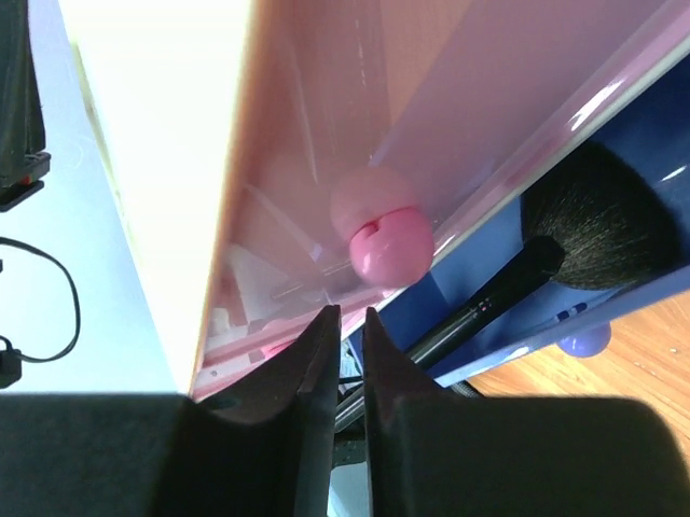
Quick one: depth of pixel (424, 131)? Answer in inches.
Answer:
3.3
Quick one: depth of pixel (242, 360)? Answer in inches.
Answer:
7.1
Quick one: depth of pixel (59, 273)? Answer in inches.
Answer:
22.9
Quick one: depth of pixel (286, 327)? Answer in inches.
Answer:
6.4
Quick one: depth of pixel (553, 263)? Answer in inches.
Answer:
6.6
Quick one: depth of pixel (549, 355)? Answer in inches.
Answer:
13.0
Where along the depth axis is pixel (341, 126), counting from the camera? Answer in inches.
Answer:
3.0
